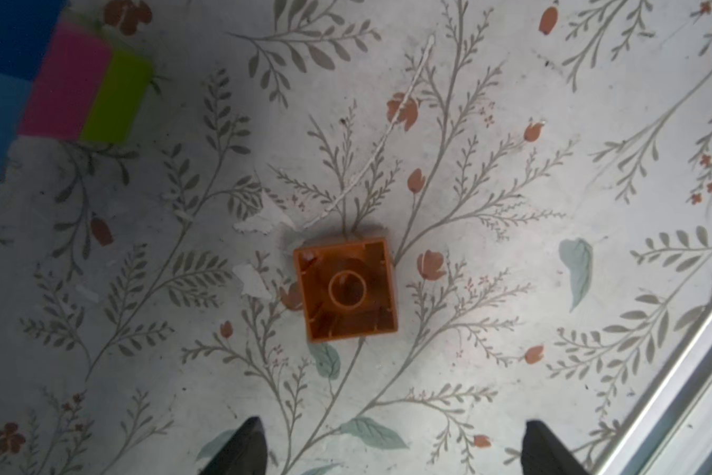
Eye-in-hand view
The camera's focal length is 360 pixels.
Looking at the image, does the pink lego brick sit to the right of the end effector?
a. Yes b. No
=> b.
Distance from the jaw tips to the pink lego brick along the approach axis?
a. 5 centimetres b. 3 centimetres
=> a.
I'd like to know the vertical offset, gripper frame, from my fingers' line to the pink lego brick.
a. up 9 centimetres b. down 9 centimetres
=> a.
